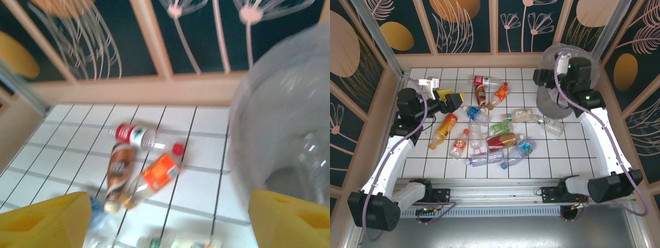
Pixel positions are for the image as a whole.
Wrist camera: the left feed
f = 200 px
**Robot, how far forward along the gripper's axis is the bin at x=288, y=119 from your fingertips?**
Roughly 190 millimetres ahead of the tips.

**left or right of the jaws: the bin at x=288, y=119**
Easy: right.

